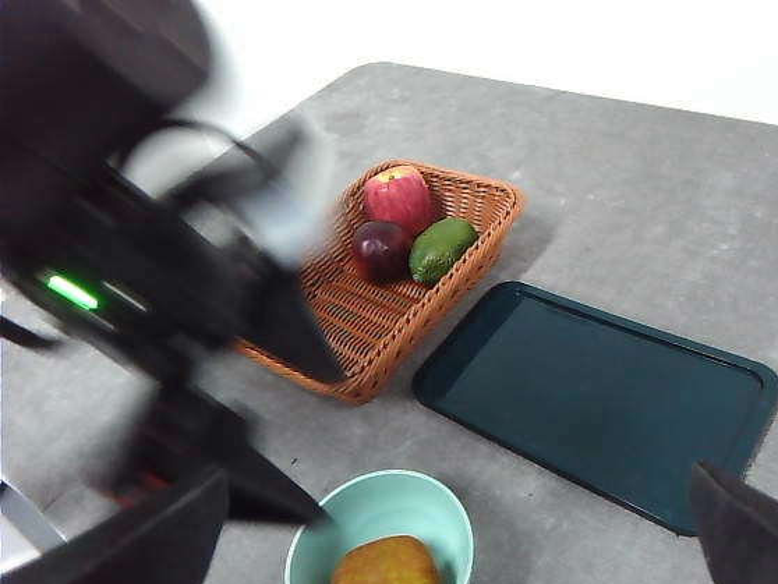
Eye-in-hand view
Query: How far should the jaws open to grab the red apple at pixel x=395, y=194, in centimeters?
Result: 6.6
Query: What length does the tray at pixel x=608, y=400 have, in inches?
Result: 10.5
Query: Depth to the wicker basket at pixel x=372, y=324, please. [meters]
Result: 0.604
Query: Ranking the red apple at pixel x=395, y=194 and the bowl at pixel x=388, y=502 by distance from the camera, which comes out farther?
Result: red apple
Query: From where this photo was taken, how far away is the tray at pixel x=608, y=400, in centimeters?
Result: 50.6
